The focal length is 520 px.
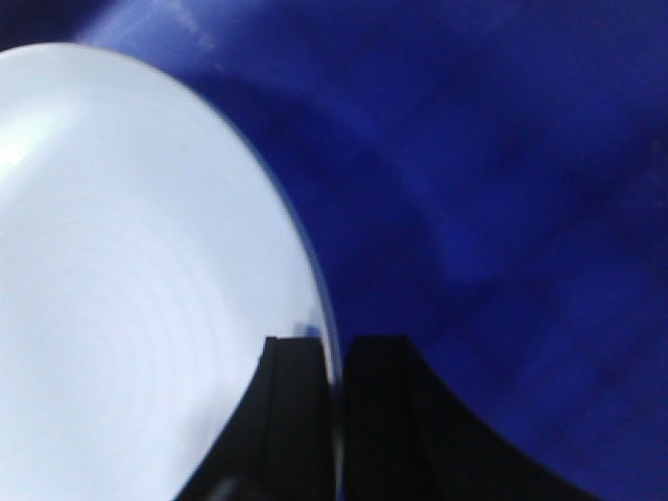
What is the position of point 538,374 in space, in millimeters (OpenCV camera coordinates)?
(68, 47, 172)

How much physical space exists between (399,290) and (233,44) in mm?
90

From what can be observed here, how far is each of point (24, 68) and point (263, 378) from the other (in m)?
0.102

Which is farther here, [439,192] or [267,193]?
[439,192]

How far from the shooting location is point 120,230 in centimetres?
15.3

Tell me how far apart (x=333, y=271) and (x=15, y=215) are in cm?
10.1

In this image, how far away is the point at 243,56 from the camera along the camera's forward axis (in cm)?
15.9

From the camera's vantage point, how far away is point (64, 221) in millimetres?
158

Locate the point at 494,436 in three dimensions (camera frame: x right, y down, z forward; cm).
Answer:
(2.3, 2.9, 7.5)

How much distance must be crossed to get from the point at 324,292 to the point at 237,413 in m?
0.068

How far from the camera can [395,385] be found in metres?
0.090

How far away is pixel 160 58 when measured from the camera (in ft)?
0.559

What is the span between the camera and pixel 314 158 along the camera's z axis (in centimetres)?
16.1

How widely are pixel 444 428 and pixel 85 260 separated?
124 mm

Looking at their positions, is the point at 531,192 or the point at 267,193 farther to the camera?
the point at 531,192

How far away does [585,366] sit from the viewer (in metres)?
0.167

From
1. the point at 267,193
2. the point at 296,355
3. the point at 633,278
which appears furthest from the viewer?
the point at 633,278

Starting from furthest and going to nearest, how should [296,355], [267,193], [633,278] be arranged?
[633,278] → [267,193] → [296,355]

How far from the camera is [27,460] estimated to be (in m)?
0.158

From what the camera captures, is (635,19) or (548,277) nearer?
(635,19)

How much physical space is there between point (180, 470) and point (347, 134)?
0.109m

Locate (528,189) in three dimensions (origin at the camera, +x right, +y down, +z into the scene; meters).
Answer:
(0.057, -0.013, 0.151)

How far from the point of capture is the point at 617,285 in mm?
153
